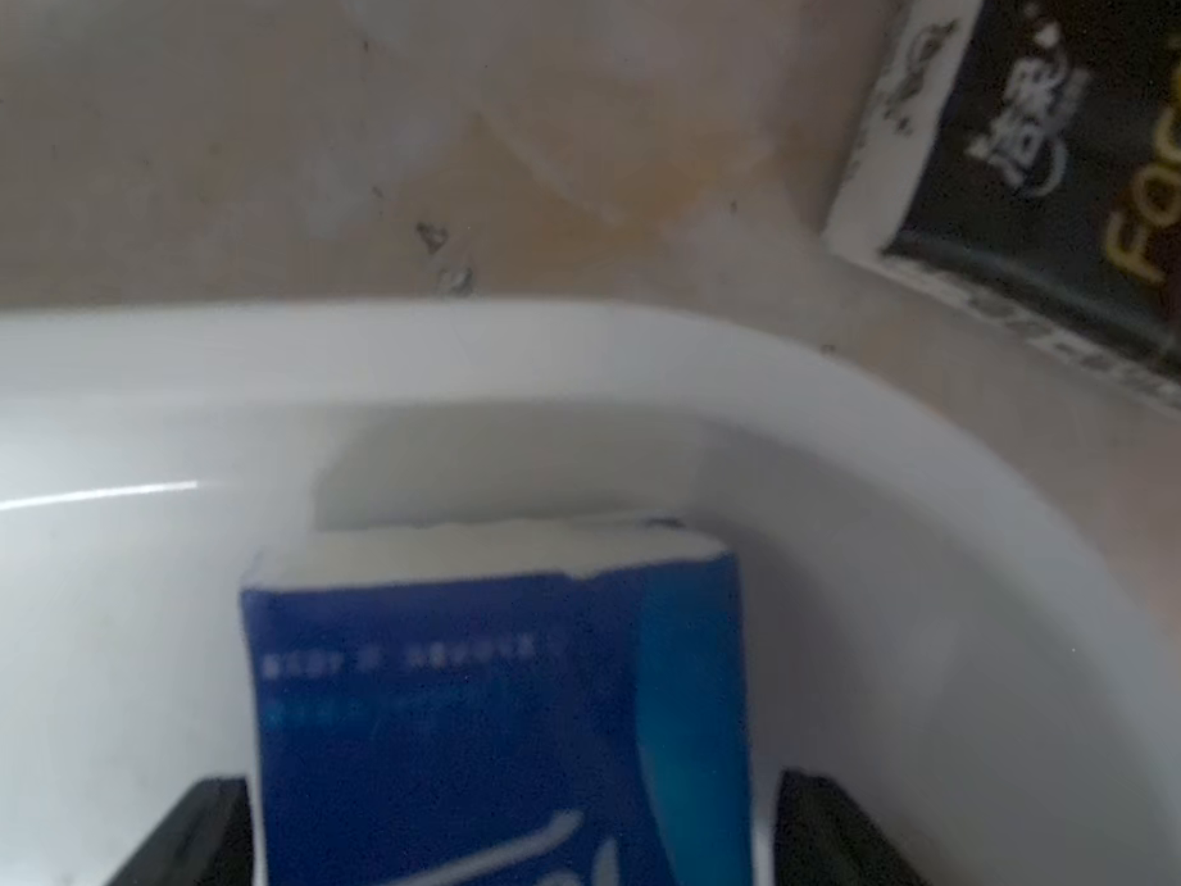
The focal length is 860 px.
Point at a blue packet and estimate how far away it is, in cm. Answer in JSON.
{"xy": [522, 876], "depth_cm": 7.8}
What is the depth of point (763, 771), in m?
0.12
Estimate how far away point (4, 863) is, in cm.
10.7
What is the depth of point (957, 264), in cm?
10.1
